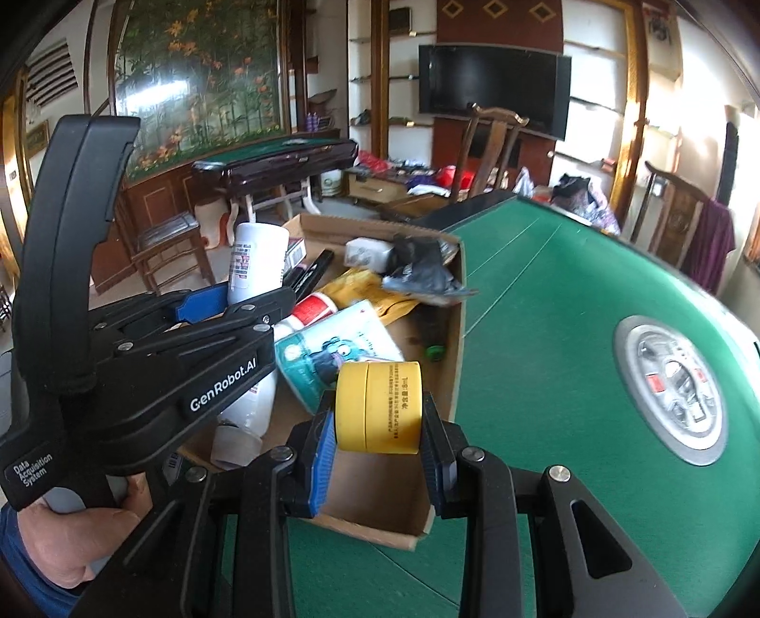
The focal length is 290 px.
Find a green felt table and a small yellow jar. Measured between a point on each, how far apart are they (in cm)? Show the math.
Green felt table: pixel (546, 342), depth ≈ 25.4 cm
Small yellow jar: pixel (380, 406), depth ≈ 10.5 cm
Offset in the image plane ≈ 16.5 cm
Depth offset = 25.4 - 10.5 = 14.9 cm
Total distance = √(offset in the image plane² + depth offset²) = √(16.5² + 14.9²) = 22.2 cm
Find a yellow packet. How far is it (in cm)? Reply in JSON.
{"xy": [361, 290], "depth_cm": 24.5}
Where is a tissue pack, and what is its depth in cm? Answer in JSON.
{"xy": [332, 352], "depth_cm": 16.9}
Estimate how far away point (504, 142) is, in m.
1.019
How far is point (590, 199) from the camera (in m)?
1.332
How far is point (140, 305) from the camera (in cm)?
12.3
